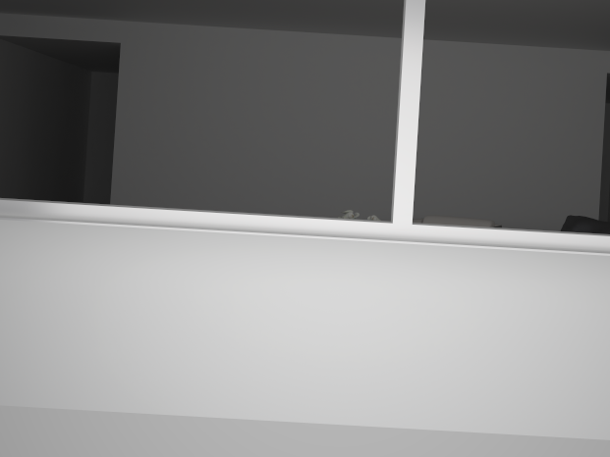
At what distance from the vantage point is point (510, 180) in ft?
30.0

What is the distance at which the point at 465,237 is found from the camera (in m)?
3.54

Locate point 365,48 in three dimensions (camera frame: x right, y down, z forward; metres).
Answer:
(0.65, -1.92, 9.08)

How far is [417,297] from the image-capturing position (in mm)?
3881

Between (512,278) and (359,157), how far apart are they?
213 inches

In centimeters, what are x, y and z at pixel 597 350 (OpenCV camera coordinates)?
(131, 54, 388)

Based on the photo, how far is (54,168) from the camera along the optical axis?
11.8 m

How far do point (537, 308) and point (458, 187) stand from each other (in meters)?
5.39

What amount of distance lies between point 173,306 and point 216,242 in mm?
341

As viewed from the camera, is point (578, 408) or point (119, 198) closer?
point (578, 408)

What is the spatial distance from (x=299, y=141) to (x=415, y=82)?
5.73 meters

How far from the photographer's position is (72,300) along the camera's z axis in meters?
3.93

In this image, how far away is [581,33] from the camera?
799cm

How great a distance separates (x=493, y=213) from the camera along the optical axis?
919 cm

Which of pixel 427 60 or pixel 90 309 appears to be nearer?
pixel 90 309

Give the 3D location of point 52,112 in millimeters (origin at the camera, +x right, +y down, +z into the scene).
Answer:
(-3342, -1544, 11503)

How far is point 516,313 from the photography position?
153 inches

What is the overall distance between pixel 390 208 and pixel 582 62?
8.48ft

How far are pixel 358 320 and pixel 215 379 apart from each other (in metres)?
0.68

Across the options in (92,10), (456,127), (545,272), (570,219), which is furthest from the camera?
(456,127)

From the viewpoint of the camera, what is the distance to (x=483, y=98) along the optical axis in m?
9.09

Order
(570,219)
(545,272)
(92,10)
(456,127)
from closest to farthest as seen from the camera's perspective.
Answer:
(545,272) < (570,219) < (92,10) < (456,127)
